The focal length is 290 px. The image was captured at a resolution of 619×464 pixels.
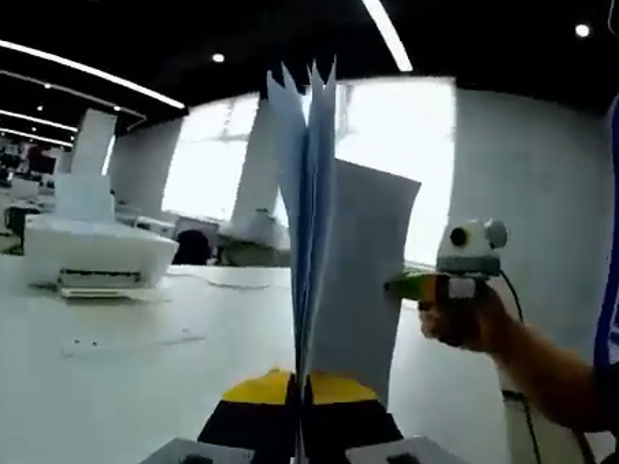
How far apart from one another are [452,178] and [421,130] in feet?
1.804

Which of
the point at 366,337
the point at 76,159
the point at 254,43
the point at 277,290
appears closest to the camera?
the point at 366,337

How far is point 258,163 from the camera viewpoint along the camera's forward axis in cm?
331.3

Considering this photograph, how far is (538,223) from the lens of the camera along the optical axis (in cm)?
186.8

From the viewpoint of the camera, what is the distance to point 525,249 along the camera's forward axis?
6.269 feet

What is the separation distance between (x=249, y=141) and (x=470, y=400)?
350.8cm

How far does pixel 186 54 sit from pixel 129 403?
4.023 m

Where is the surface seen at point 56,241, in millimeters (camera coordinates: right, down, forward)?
(-548, 17, 450)

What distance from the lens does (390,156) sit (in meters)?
2.574

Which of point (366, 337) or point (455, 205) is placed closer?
point (366, 337)

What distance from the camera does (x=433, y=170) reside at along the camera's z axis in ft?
7.775

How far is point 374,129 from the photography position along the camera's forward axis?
8.824 ft

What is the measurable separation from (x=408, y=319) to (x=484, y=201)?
1696mm

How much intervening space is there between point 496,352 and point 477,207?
222.6cm

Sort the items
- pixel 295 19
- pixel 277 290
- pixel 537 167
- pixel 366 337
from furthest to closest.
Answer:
pixel 295 19, pixel 537 167, pixel 277 290, pixel 366 337

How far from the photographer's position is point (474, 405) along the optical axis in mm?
390

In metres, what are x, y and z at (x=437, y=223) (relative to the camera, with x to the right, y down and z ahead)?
(1.093, -0.074, 2.302)

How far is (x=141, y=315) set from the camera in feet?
1.707

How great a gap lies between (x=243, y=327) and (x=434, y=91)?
9.168 feet

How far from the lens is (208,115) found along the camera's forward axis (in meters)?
4.016

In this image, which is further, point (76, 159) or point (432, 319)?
point (76, 159)

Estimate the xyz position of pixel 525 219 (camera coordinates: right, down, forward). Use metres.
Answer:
(1.814, -0.115, 1.932)
